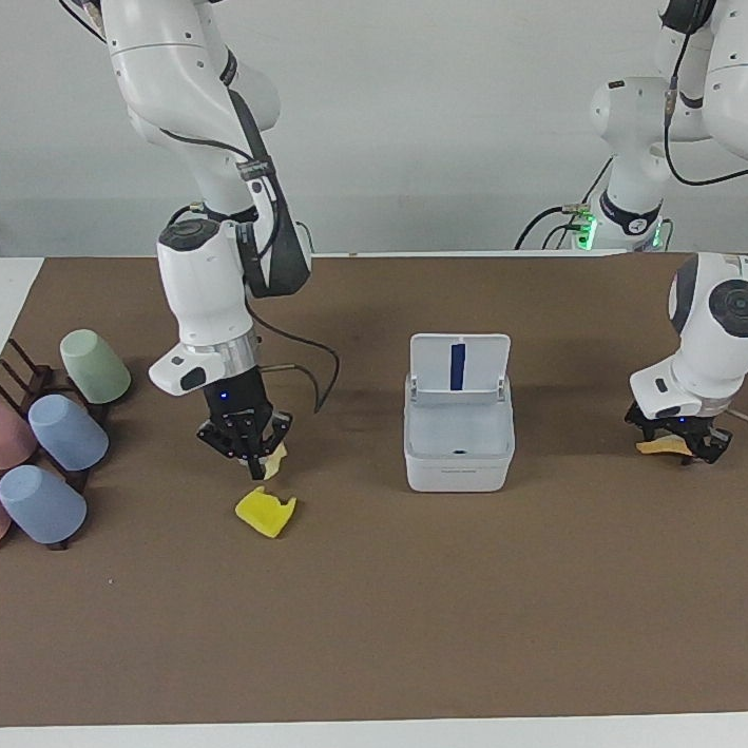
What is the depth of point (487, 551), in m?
0.903
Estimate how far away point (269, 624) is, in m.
0.841
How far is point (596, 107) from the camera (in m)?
1.143
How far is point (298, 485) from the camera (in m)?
0.953
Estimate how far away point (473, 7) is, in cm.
148.7
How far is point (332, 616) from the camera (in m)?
0.846
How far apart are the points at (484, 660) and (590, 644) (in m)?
0.138
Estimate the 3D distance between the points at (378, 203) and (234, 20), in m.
0.612
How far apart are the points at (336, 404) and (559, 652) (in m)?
0.494
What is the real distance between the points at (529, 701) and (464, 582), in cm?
16.4
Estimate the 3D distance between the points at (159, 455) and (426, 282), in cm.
54.6
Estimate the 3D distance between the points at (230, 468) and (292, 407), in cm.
13.7
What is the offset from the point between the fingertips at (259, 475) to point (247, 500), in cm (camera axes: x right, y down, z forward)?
-1.7, 3.6, 0.1
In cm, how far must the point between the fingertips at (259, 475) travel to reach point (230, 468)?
7.5
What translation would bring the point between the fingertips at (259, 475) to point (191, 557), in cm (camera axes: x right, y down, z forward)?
-8.5, 10.9, -2.8
